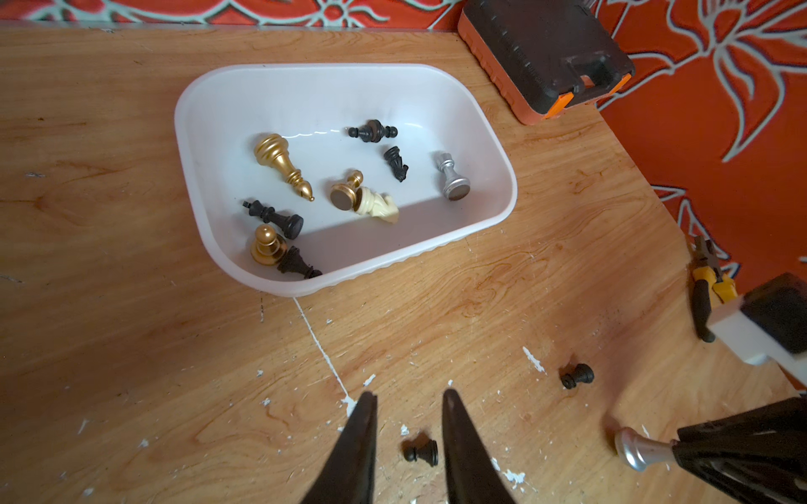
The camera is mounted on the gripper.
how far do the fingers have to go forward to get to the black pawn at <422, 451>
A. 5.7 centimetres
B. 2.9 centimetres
A. 5.7 centimetres
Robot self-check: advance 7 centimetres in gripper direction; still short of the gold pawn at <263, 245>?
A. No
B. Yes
B. Yes
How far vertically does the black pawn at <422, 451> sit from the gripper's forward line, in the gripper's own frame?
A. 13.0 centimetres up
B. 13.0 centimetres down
B. 13.0 centimetres down
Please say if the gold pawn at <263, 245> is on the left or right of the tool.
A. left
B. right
A. left
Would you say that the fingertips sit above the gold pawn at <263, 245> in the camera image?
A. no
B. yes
A. no
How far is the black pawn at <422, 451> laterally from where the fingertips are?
1.0 centimetres right
